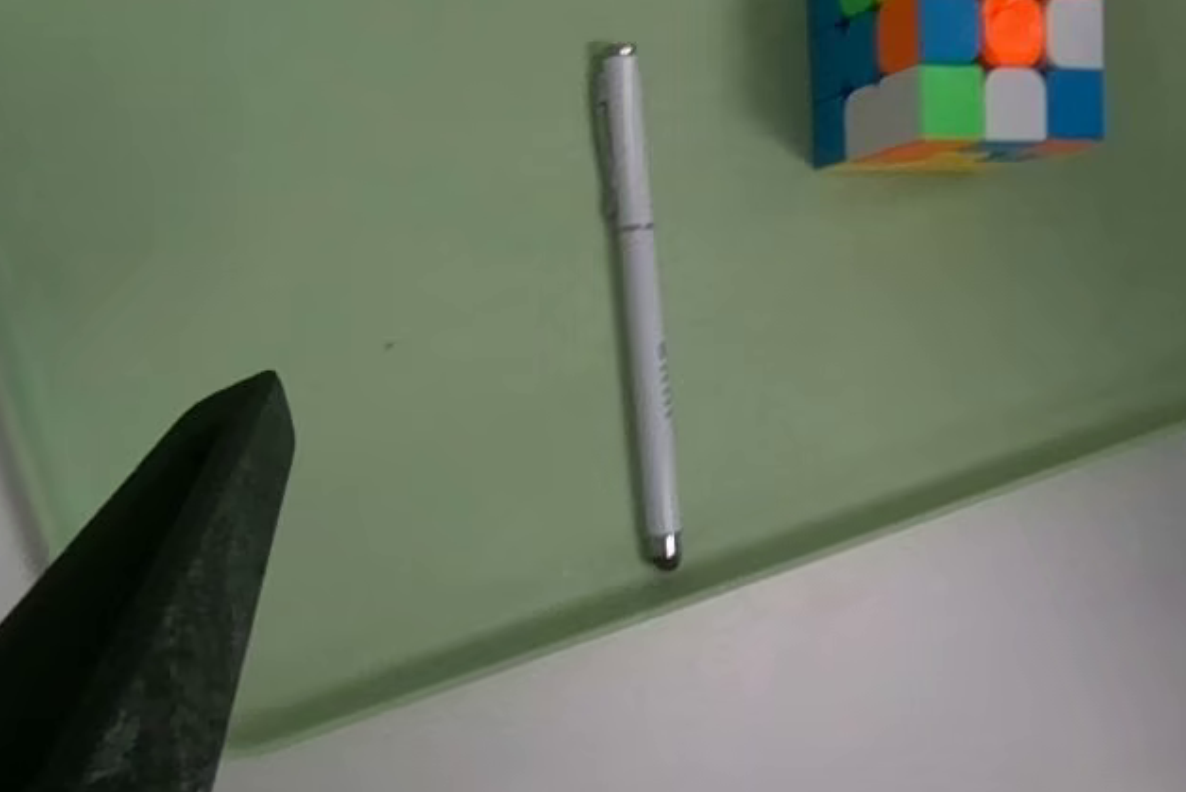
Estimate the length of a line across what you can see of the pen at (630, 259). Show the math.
True size ≈ 14.1 cm
Edges: (610, 44), (660, 569)
Size in pixels = √((660 - 610)² + (569 - 44)²) = 527 px
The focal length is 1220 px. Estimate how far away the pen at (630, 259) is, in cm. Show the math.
Distance from the camera = focal length × true size / size in pixels = 1220 × 14.1 / 527 = 32.6 cm
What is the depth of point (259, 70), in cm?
29.5
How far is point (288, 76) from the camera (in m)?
0.30
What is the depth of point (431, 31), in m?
0.31
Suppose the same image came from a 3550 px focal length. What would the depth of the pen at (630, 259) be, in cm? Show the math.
Distance from the camera = focal length × true size / size in pixels = 3550 × 14.1 / 527 = 95.0 cm
